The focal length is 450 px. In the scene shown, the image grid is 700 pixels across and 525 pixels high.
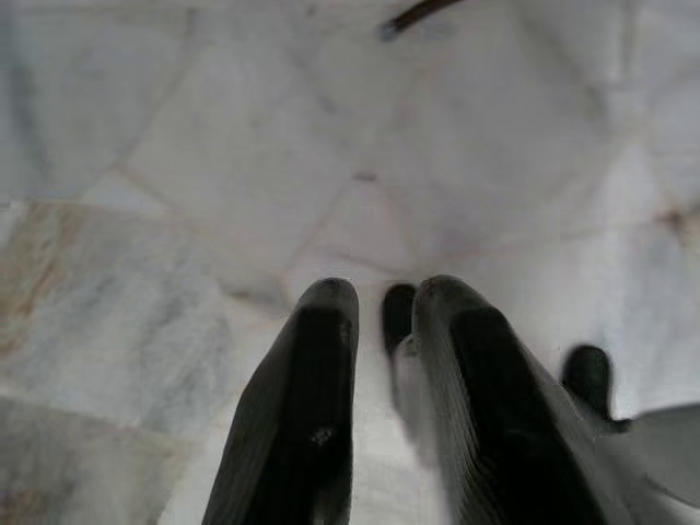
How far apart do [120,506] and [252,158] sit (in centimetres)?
57.3

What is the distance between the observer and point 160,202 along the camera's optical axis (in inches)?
27.98

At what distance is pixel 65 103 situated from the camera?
0.849m

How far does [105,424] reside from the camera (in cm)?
68.1

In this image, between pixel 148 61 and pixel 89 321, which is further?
pixel 148 61

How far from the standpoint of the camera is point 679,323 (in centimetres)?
64.7

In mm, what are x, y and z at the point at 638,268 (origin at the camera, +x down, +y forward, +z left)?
(10, 651, -419)

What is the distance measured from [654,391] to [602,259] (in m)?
0.205

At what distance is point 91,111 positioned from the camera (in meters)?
0.837

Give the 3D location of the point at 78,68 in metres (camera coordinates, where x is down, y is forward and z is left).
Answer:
(-0.378, 0.861, 0.538)

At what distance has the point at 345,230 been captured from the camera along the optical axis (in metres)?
0.674

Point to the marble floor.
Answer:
(196,163)

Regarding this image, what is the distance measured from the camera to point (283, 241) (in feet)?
2.227

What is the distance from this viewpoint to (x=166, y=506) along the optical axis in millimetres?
671

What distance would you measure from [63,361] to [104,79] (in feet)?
1.751

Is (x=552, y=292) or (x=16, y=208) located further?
(x=16, y=208)

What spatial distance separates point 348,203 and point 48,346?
0.520 meters
